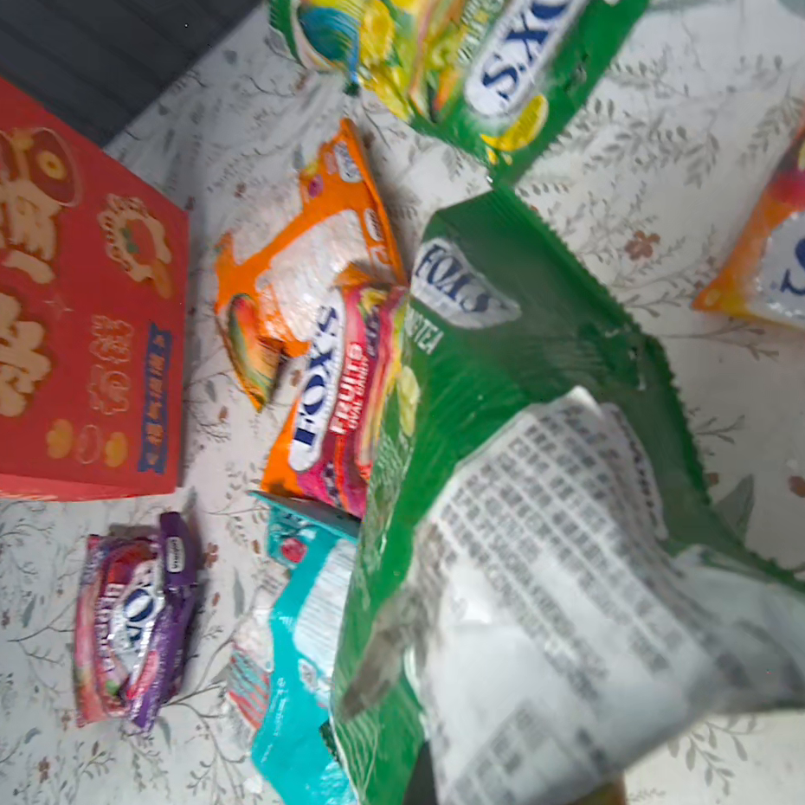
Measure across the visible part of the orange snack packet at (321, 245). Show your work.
Actual span ≈ 12.9 cm
Opposite edges: (224, 335), (378, 194)
Apparent span = √((378 - 224)² + (335 - 194)²) = 209 px
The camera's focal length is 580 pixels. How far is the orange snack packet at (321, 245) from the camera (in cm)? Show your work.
Distance from the camera = focal length × actual span / apparent span = 580 × 12.9 / 209 = 35.8 cm
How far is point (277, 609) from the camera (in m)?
0.29
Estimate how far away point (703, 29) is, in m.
0.27
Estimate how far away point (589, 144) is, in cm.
28.9
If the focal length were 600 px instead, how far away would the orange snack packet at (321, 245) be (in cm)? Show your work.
Distance from the camera = focal length × actual span / apparent span = 600 × 12.9 / 209 = 37.0 cm
